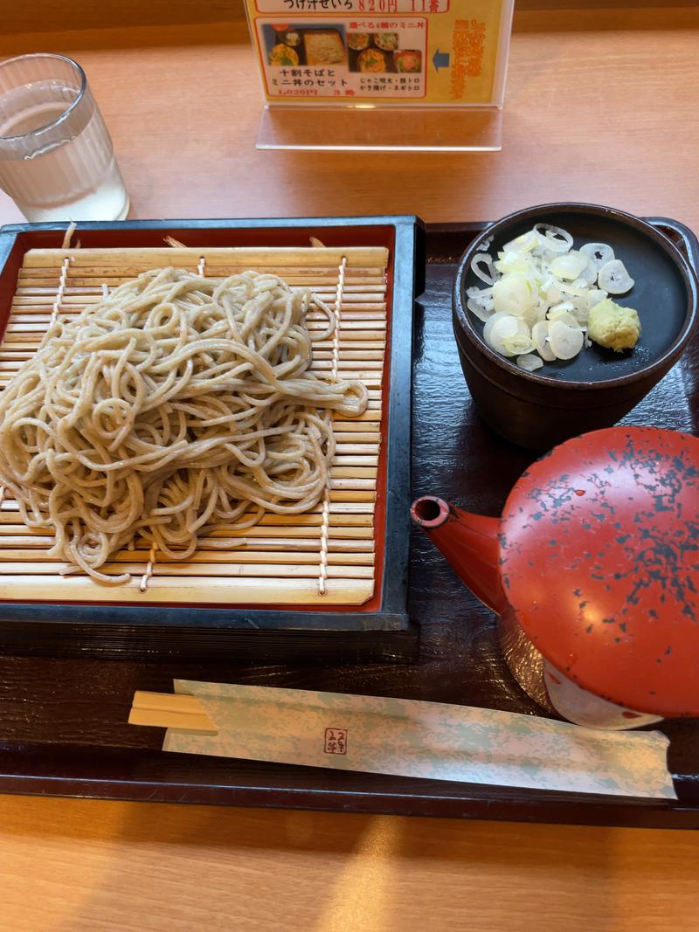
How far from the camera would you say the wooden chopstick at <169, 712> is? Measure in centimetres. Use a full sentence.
In this image, the depth of the wooden chopstick at <169, 712> is roughly 39.5 centimeters.
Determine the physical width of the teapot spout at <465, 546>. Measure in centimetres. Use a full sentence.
A grasp on the teapot spout at <465, 546> requires a jaw opening of about 2.3 centimeters.
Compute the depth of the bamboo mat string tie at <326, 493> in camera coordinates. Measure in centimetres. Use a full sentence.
The distance from the camera to the bamboo mat string tie at <326, 493> is 41.8 centimeters.
